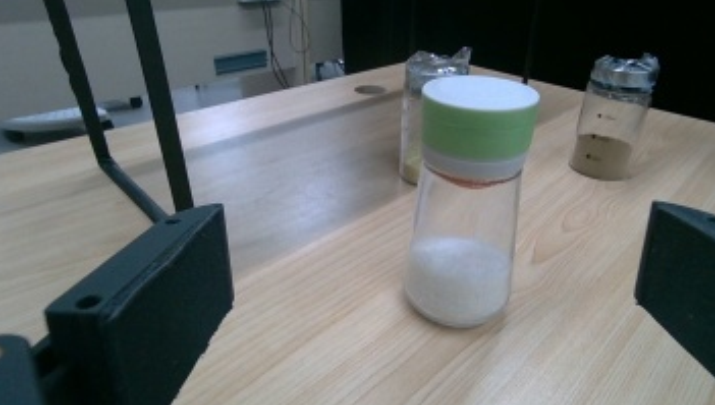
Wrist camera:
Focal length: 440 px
Estimate depth: the green-and-white lid @ (x=479, y=127). Answer in centimetres. Answer in a sentence.
=> The green-and-white lid @ (x=479, y=127) has a depth from the camera of 21.3 cm.
Along the camera's viewing axis, how much farther is the surface at (x=82, y=200) than the surface at (x=3, y=275)? Answer in centimetres. Answer in a sentence.
=> Subtracting the depth of the surface at (x=3, y=275) from that of the surface at (x=82, y=200) gives 9.4 cm.
Tell me: the surface at (x=53, y=214) or the surface at (x=337, y=151), which is nearer the camera? Answer in a sentence.
=> Between the surface at (x=53, y=214) and the surface at (x=337, y=151), the one closer to the camera is the surface at (x=53, y=214).
please estimate depth for the surface at (x=573, y=314)
Answer in centimetres. Answer in a sentence.
=> The picture puts the surface at (x=573, y=314) at a depth of 29.4 cm.
Would you say the surface at (x=436, y=31) lies more than 370 cm from where the camera is? (yes/no)
=> No.
Let me check the distance from the green-and-white lid @ (x=479, y=127) to the surface at (x=579, y=96). Answer in centimetres. Answer in a sentence.
=> The distance of the green-and-white lid @ (x=479, y=127) from the surface at (x=579, y=96) is about 62.8 cm.
